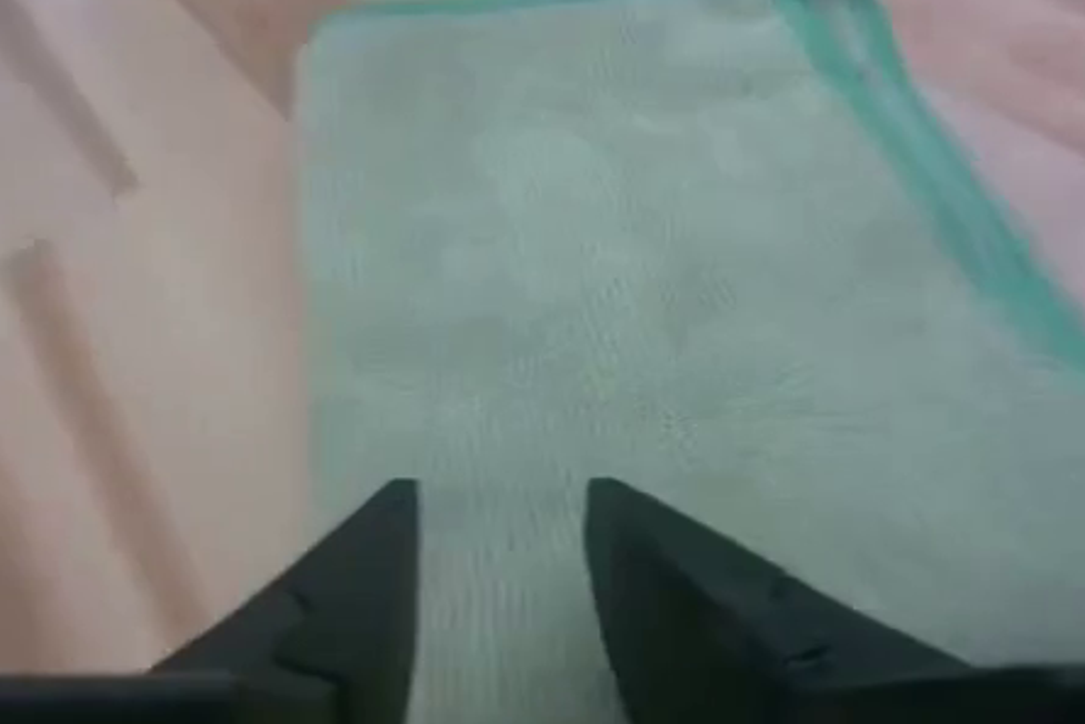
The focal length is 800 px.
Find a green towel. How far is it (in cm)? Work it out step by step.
Location: (676, 276)
Edges: (314, 428), (1080, 321)
Apparent size = sqrt((1080 - 314)**2 + (428 - 321)**2) = 773 px
True size ~ 14.5 cm
Distance from the camera = focal length * true size / apparent size = 800 * 14.5 / 773 = 15.0 cm
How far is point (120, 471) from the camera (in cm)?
16.6
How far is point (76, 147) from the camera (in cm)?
23.3
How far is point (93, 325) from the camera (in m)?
0.191
